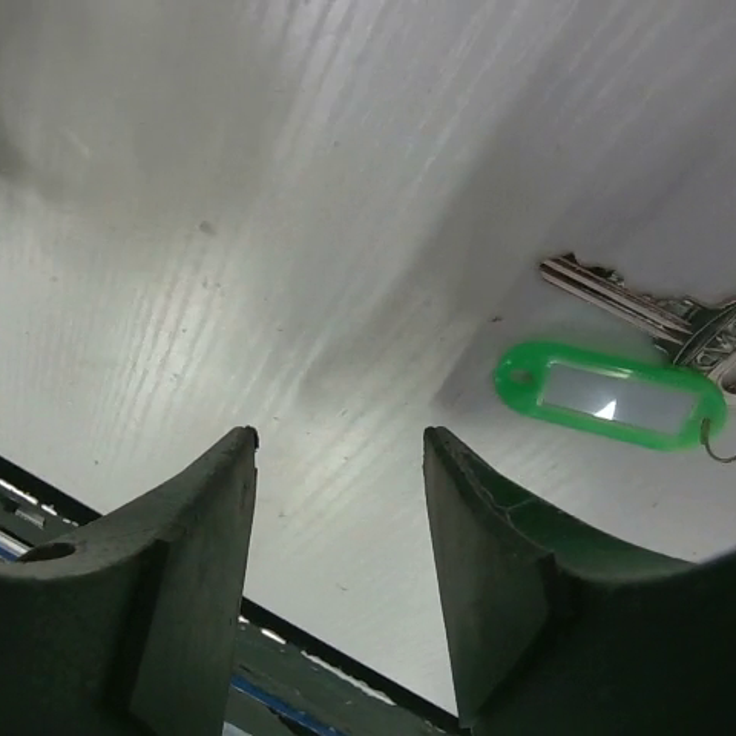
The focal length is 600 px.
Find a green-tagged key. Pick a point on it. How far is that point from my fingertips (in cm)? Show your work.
Where the fingertips would meet: pixel (340, 437), depth ≈ 14.9 cm
Green-tagged key: pixel (626, 399), depth ≈ 13.5 cm
Forward = object depth − fingertip depth = 13.5 − 14.9 = -1.4 cm
Right of the fingertips ≈ 6.5 cm
Down from the fingertips ≈ -1.0 cm
Straight-line distance = √(forward² + right² + down²) = √((-1.4)² + 6.5² + (-1.0)²) = 6.7 cm
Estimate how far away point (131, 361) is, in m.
0.18
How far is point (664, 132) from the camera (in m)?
0.10
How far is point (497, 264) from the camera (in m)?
0.12
